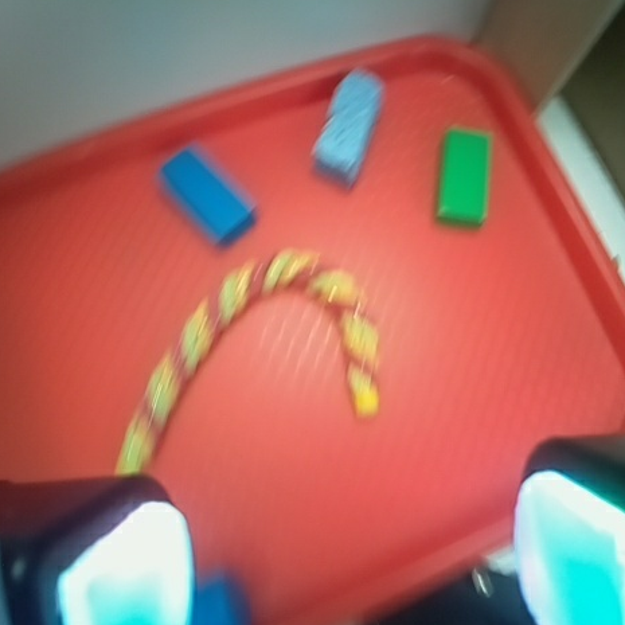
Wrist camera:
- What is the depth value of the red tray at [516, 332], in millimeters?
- 267mm
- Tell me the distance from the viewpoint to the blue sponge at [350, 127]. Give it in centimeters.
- 26.5cm
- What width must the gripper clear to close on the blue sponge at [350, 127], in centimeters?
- 2.8cm
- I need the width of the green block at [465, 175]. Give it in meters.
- 0.031m
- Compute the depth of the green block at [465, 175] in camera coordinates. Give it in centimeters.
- 27.0cm
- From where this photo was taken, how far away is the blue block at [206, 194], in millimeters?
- 258mm
